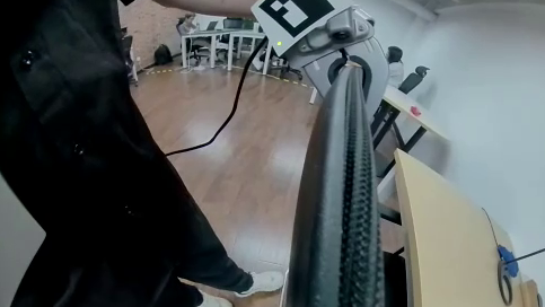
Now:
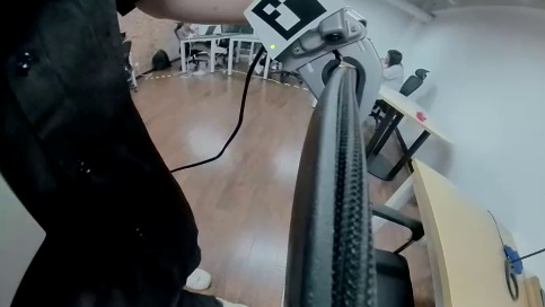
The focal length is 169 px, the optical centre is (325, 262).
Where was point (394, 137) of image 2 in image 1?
[392, 134]
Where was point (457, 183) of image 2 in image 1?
[453, 180]
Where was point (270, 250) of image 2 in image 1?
[254, 244]
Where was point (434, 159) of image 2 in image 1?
[432, 156]
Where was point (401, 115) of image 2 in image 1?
[397, 111]
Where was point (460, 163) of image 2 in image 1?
[458, 160]
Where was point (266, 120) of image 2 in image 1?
[261, 115]
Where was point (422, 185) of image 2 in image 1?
[402, 175]
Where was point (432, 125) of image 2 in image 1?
[430, 123]
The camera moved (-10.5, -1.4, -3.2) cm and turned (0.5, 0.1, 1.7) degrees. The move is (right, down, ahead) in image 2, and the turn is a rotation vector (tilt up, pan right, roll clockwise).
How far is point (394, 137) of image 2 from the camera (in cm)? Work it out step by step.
Match in image 1: (392, 134)
Lens distortion: too large to triangulate
Estimated depth ≈ 244.3 cm
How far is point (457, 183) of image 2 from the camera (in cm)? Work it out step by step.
Match in image 1: (453, 180)
Lens distortion: too large to triangulate
Estimated depth ≈ 136.1 cm
